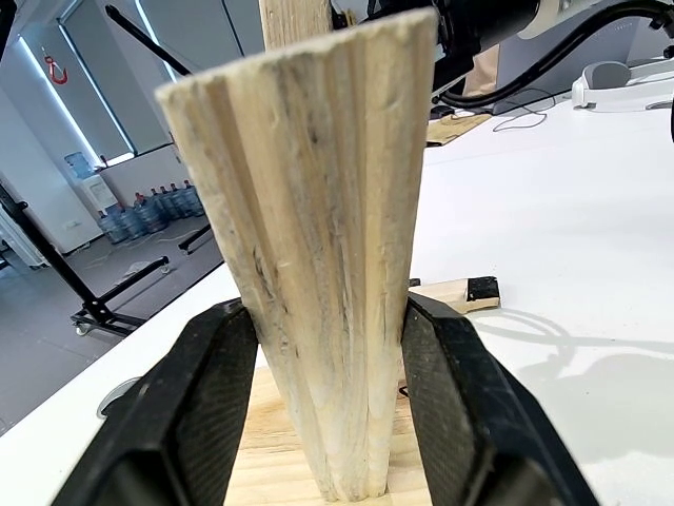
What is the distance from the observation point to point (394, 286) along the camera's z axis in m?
0.079

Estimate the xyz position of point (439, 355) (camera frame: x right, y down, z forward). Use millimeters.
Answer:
(21, 16, 65)

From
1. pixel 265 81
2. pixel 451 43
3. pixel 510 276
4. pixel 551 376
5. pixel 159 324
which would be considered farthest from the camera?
pixel 159 324

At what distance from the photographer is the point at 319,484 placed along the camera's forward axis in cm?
15.4

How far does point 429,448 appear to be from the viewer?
2.71 inches

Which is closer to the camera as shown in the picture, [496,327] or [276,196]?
[276,196]

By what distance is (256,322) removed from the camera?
0.086m

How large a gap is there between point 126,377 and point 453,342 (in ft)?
1.303

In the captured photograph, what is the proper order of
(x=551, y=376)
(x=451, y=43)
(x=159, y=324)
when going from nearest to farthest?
(x=451, y=43), (x=551, y=376), (x=159, y=324)

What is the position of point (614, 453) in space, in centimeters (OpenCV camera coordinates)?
(15.5, 10.0, 17.7)

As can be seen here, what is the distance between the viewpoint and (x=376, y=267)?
0.249 feet

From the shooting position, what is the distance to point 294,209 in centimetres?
6.7

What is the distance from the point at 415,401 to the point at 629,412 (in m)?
0.201

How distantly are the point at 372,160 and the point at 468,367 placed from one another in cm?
4.4

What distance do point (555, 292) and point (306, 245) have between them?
297 millimetres

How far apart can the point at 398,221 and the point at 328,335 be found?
3.7 centimetres

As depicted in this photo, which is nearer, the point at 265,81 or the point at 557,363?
the point at 265,81

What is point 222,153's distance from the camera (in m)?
0.062

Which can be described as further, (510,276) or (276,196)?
(510,276)

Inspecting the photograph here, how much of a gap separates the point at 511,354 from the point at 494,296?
0.060 metres

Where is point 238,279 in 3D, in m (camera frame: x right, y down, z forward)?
(-0.024, 0.001, 0.078)

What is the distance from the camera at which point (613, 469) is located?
0.171 m

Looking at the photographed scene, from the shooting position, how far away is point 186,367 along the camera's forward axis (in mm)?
61
